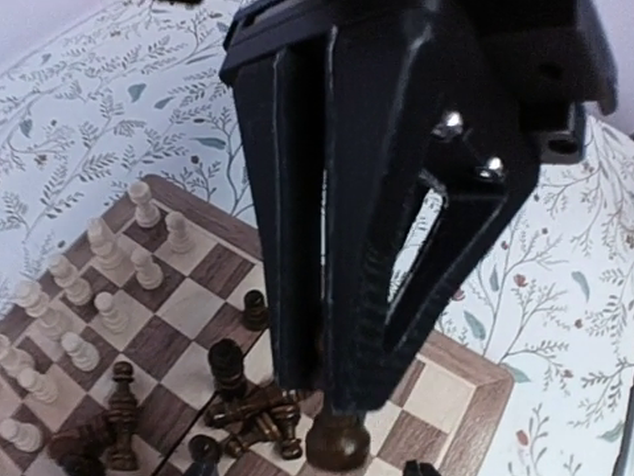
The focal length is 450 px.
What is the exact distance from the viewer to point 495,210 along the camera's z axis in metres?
0.108

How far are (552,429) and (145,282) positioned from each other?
27.2 centimetres

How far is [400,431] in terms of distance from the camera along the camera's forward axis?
22.0 cm

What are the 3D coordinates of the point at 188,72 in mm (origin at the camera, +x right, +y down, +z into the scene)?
(-132, -172, 431)

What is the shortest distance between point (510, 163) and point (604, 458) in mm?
255

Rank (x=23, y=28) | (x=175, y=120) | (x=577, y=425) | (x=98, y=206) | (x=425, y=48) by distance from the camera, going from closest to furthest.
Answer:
(x=425, y=48) → (x=577, y=425) → (x=98, y=206) → (x=175, y=120) → (x=23, y=28)

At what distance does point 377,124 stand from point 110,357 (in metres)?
0.216

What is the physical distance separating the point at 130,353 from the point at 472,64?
0.225 m

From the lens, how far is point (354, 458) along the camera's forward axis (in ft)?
0.337

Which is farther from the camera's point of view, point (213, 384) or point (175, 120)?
point (175, 120)

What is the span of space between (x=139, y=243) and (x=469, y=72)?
243 millimetres

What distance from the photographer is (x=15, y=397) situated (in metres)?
0.208

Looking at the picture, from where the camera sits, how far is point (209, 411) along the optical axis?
20.7 centimetres

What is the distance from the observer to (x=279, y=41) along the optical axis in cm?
9.9

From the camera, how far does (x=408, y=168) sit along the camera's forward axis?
82 millimetres

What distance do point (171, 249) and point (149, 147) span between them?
0.132 metres

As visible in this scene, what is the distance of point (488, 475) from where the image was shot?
229mm

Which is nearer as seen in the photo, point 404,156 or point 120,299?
point 404,156

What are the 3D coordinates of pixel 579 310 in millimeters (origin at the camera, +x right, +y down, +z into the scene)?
(200, 53, 301)

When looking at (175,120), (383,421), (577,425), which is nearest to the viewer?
(383,421)

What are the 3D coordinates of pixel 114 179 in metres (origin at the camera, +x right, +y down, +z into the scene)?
(-0.165, -0.049, 0.340)

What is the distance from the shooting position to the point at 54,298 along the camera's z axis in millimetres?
248

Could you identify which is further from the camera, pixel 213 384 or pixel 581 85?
pixel 213 384
